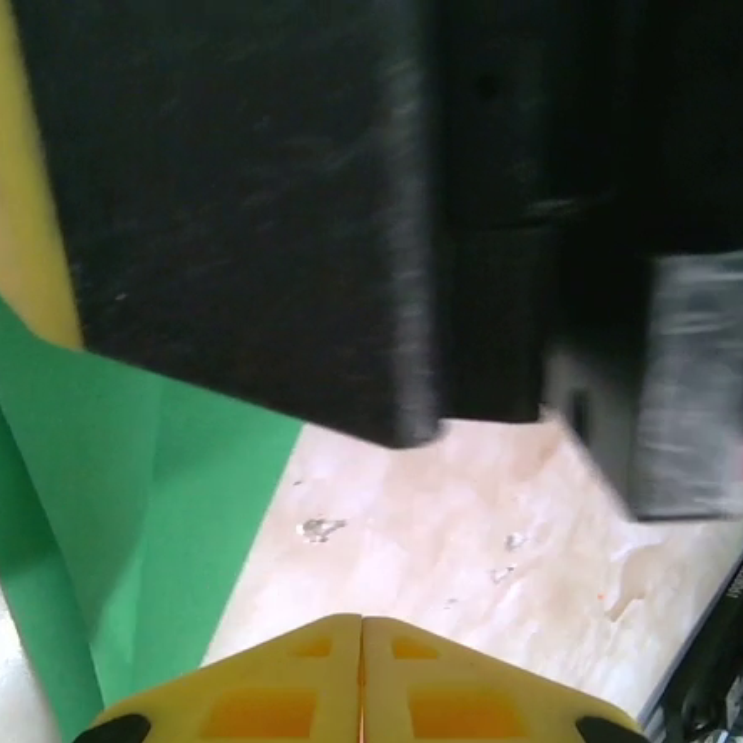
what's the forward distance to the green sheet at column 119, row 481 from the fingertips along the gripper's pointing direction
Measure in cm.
In the pointing direction, the distance still to close between the jaws and the green sheet at column 119, row 481 is 2.9 cm.

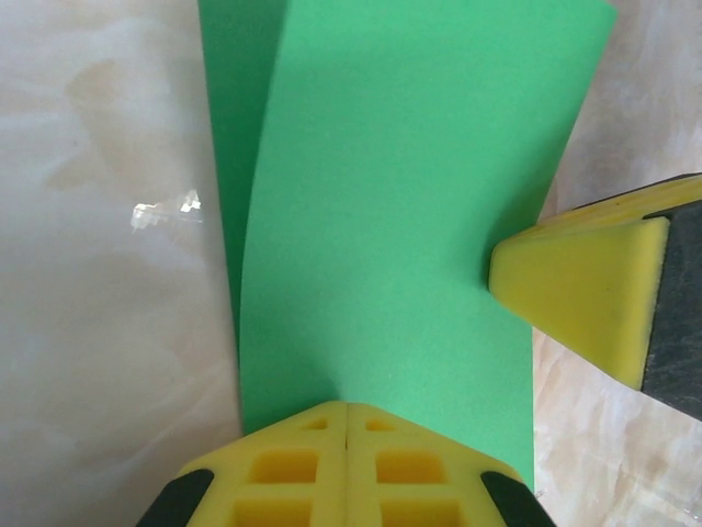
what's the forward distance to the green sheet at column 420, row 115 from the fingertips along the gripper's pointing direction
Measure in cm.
In the pointing direction, the distance still to close between the jaws and the green sheet at column 420, row 115 is 3.2 cm.

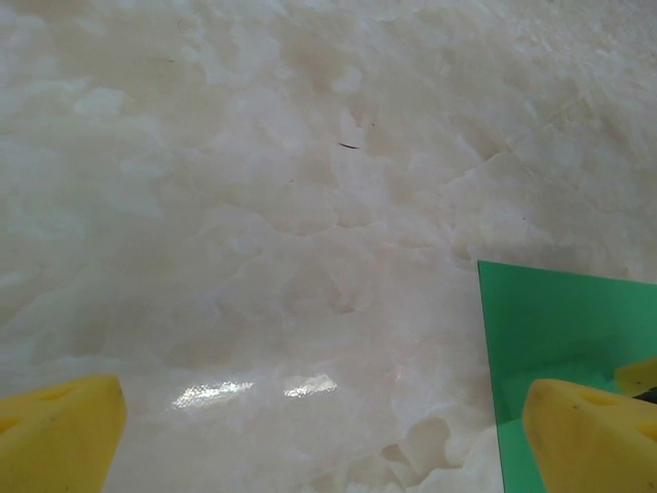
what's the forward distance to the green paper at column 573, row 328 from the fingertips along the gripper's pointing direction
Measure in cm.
In the pointing direction, the distance still to close between the jaws and the green paper at column 573, row 328 is 14.1 cm.

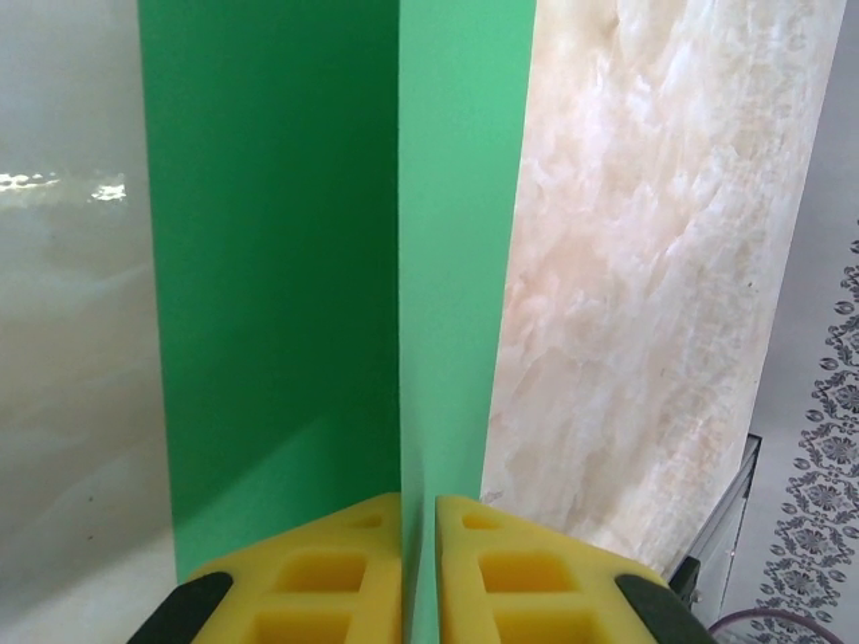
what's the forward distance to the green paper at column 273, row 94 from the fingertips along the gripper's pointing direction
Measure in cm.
In the pointing direction, the distance still to close between the jaws and the green paper at column 273, row 94 is 2.7 cm.

